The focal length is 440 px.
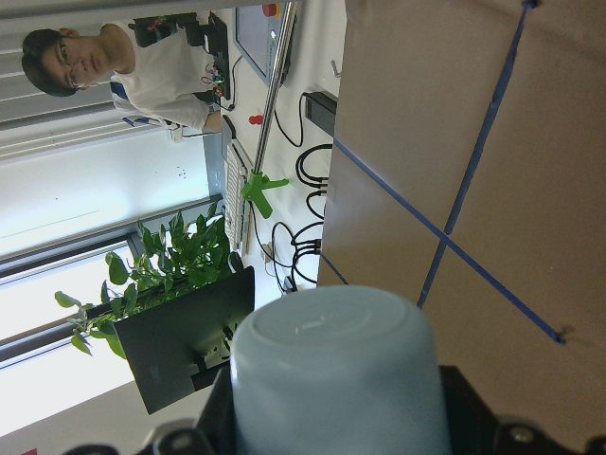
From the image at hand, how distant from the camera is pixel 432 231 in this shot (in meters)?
0.53

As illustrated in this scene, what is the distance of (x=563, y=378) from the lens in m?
0.43

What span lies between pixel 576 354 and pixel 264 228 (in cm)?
93.4

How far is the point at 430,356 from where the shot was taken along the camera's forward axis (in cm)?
11.6

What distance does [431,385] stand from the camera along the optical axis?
0.12 metres

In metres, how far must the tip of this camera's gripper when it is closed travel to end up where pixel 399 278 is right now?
0.47

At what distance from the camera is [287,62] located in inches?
33.28

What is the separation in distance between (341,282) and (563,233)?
43.9cm

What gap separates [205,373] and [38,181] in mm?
2923

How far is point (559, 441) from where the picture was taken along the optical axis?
454 mm

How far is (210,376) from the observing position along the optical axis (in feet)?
3.66

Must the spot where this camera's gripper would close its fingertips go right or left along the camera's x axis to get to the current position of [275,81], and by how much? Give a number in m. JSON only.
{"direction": "left", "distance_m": 0.066}

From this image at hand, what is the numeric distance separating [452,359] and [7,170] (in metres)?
3.56

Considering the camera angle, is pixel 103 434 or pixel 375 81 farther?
pixel 103 434

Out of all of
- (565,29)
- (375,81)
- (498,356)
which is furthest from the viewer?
(375,81)

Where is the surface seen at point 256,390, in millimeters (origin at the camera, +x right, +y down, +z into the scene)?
(-12, 41, 110)

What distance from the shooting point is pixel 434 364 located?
11.9 centimetres

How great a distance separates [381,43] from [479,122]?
6.33 inches

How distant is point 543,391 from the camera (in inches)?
17.86

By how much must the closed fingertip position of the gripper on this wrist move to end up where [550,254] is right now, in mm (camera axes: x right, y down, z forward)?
(210, -33, 237)

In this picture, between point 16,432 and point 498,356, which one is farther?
point 16,432

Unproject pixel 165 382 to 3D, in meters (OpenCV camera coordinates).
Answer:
(-0.354, 0.393, 1.116)

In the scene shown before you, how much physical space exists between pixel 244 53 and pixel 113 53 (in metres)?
0.61

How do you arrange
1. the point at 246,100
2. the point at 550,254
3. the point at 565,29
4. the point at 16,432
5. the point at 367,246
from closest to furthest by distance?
the point at 565,29 < the point at 550,254 < the point at 367,246 < the point at 246,100 < the point at 16,432

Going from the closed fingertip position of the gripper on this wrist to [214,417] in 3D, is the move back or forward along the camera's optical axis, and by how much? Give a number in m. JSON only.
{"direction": "back", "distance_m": 0.040}

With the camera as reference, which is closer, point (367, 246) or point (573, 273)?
point (573, 273)

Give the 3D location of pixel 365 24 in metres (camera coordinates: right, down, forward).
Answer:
(0.071, -0.240, 0.520)
